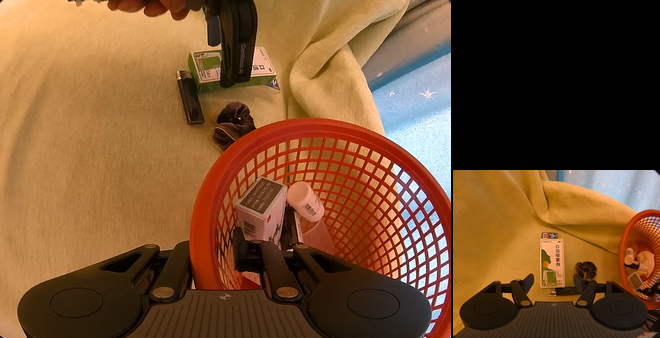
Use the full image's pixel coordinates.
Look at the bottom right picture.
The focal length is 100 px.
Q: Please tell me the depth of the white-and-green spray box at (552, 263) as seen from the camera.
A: 22.1 centimeters
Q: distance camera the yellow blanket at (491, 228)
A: 20.4 centimeters
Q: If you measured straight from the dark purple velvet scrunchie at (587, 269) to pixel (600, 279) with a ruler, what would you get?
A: 6.3 centimeters
